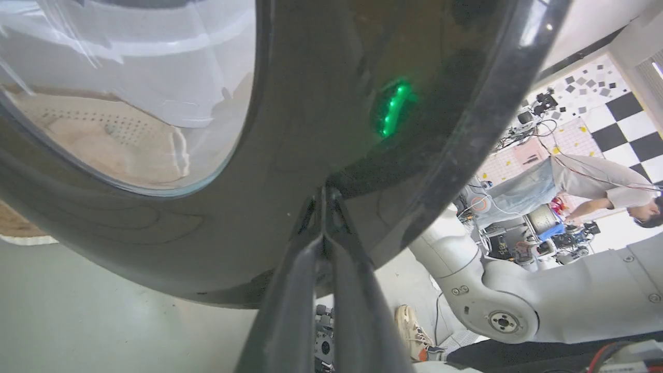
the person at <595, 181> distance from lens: 180.0 cm.
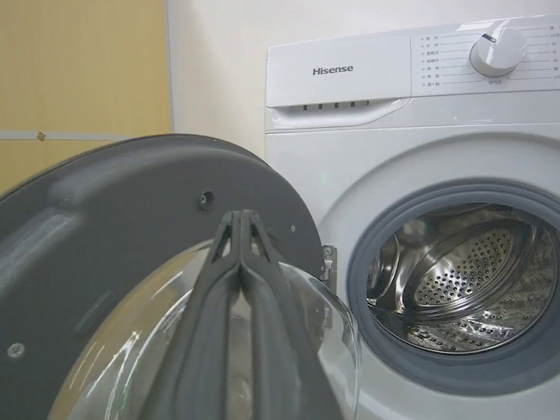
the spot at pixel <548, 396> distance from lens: 44.5 cm.
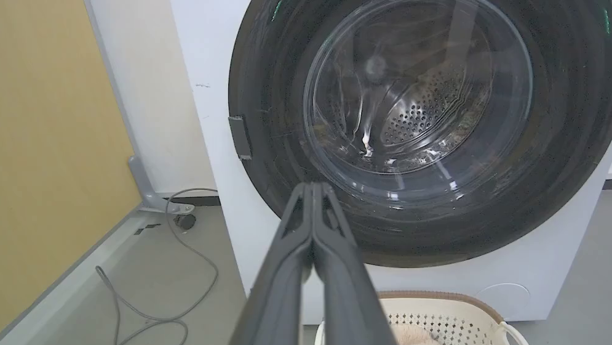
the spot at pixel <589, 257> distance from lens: 73.2 cm.
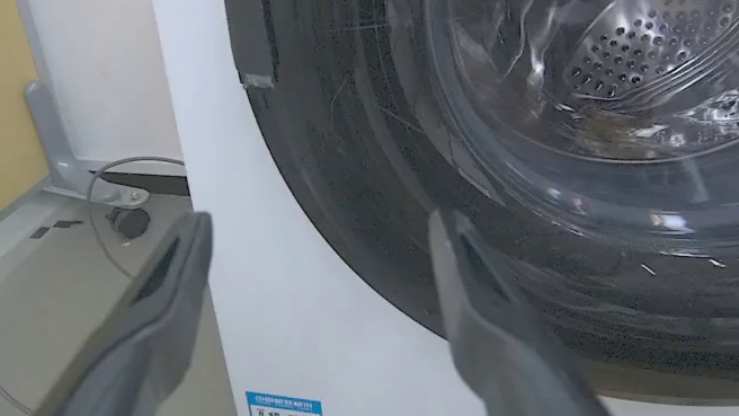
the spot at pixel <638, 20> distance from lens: 32.2 cm.
